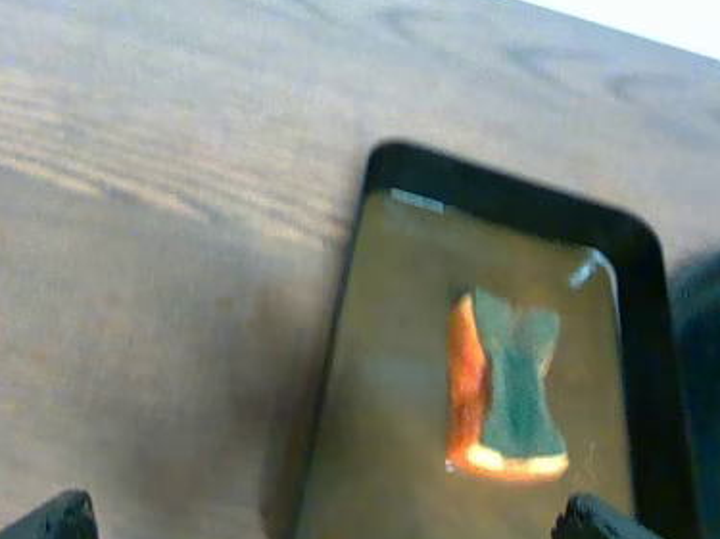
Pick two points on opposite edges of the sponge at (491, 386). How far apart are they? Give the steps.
Actual size ~ 4.7 cm
Opposite edges: (450, 386), (544, 386)
Apparent size = 544 - 450 = 94 px
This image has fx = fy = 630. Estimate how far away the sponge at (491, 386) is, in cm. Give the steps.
Distance = focal length * actual size / apparent size = 630 * 4.7 / 94 = 31.5 cm
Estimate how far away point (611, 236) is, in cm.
39.1
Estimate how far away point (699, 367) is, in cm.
37.6
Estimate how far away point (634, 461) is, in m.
0.333
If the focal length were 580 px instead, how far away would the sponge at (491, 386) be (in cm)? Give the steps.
Distance = focal length * actual size / apparent size = 580 * 4.7 / 94 = 29.0 cm
